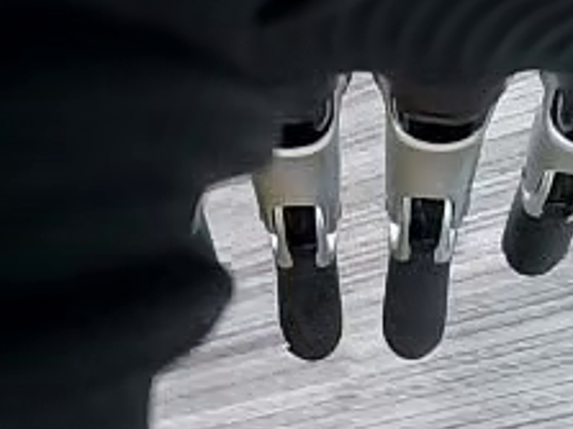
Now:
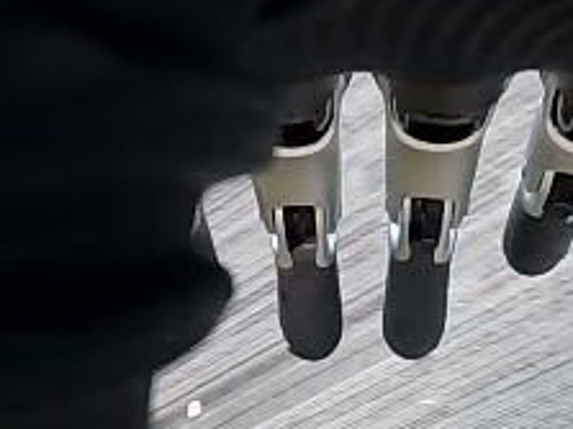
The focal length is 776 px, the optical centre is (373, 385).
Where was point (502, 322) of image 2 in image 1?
[433, 378]
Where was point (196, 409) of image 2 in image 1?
hidden
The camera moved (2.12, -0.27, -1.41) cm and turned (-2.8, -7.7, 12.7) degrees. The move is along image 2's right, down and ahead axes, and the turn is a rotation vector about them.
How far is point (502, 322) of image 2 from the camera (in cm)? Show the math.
Match in image 1: (433, 378)
Lens distortion: small
With the camera's turn undone = (433, 378) rotated by (2.8, 7.7, -12.7) degrees = (532, 315)
Disparity in x = 532 − 502 = 30 px
Pixels from centre = 532 − 373 = 159 px
Depth = (focal length × move right − pixels from centre × move ahead) ÷ disparity = (776 × 2.12 − 159 × (-1.41)) ÷ 30 = (1645.12 − (-224.19)) ÷ 30 = 1869.31 ÷ 30 = 62.3 cm
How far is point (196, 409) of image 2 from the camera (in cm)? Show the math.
Match in image 1: hidden, so can't triangulate
Depth ≈ 76.5 cm
